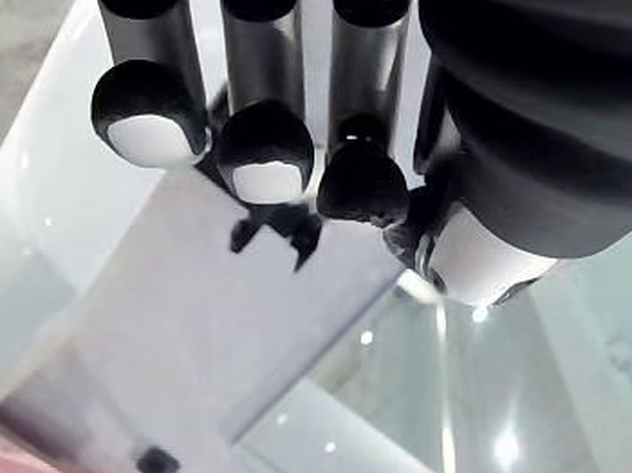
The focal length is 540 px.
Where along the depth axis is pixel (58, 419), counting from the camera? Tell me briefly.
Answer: 36.6 inches or so.
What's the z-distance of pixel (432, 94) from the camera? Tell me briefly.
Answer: 3.9 inches.
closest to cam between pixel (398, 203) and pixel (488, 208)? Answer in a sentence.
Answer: The closer one is pixel (488, 208).
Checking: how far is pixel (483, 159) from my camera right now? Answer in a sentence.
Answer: Its depth is about 2.9 inches.
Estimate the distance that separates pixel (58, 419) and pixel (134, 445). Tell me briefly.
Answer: 5.3 inches
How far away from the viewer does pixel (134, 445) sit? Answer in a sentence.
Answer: Pixel (134, 445) sits about 36.7 inches away.
